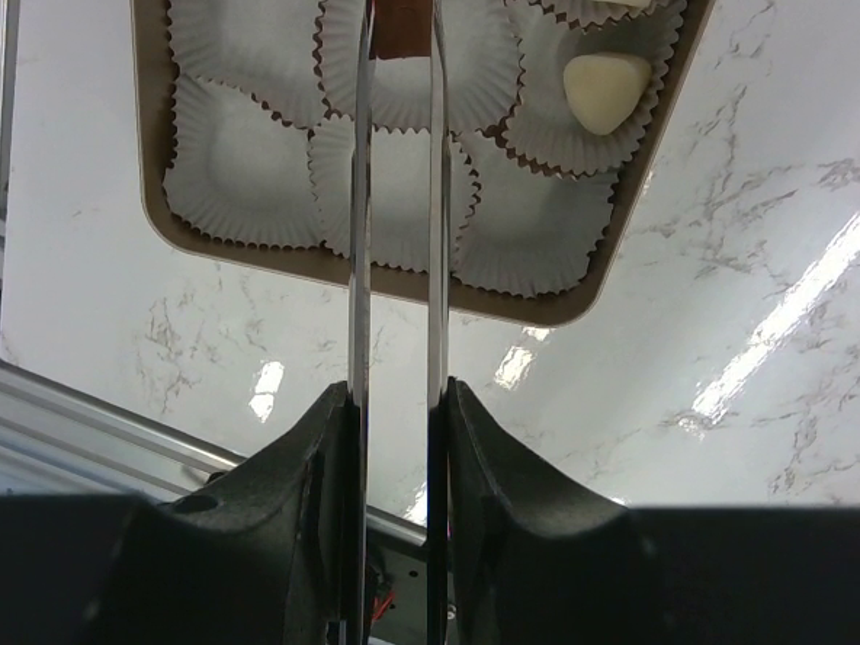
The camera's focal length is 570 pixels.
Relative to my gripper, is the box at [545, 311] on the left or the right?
right
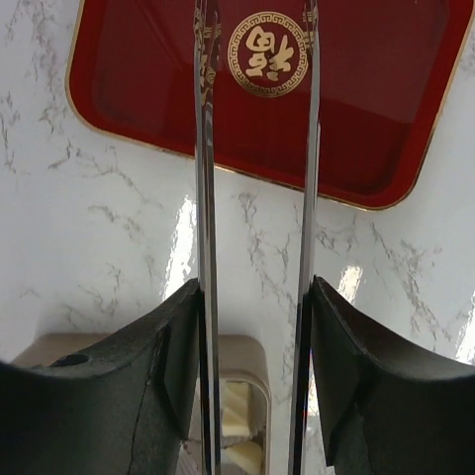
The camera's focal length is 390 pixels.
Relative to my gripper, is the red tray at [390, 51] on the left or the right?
right
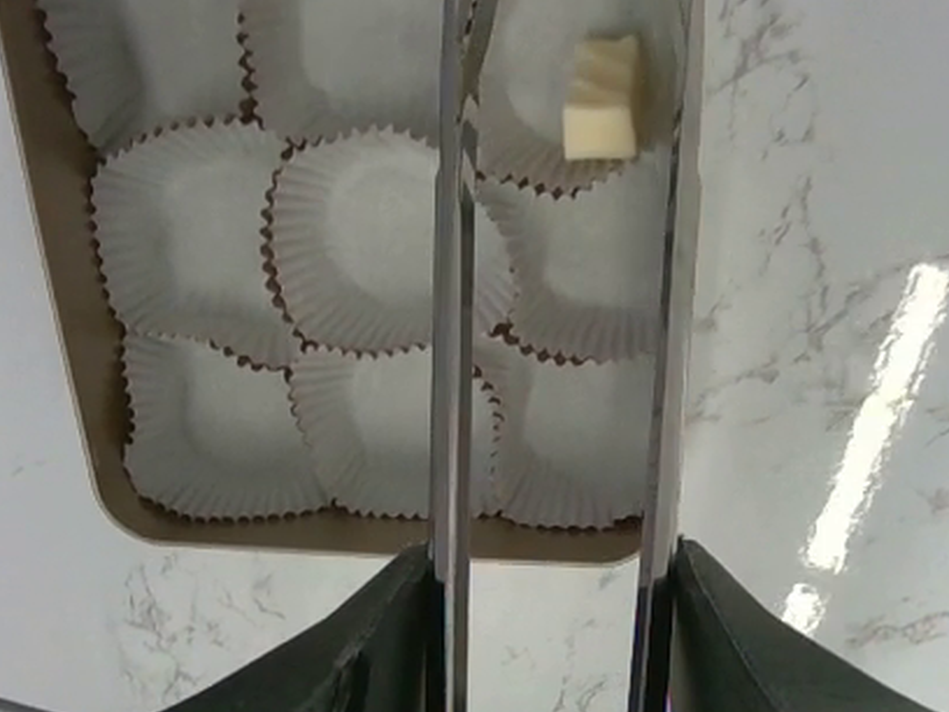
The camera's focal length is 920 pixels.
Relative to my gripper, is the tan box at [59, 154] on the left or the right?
left
